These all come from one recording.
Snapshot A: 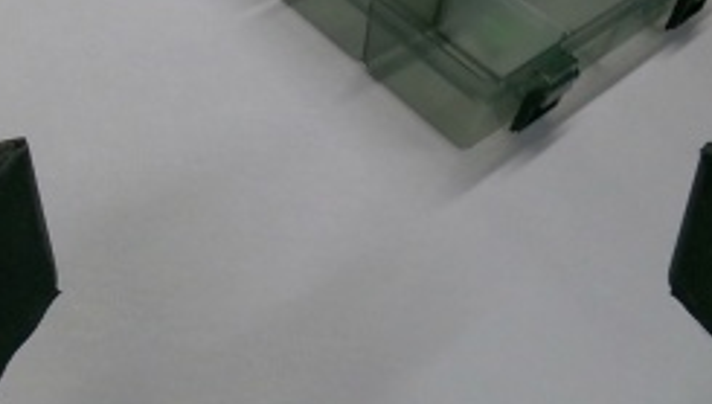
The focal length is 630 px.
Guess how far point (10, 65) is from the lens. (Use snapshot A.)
27 centimeters

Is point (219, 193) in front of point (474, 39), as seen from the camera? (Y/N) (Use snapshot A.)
Y

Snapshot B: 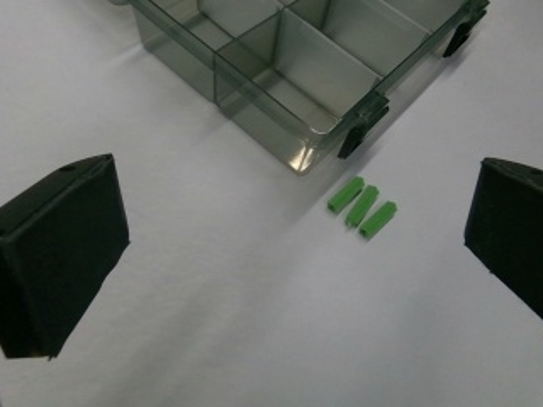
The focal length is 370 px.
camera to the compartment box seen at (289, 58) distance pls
21 centimeters

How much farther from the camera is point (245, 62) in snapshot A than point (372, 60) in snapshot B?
6 centimeters

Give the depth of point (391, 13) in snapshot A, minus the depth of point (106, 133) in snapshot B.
6 centimeters

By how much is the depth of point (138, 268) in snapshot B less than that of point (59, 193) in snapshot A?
7 centimeters

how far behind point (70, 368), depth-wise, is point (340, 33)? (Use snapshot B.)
9 centimeters

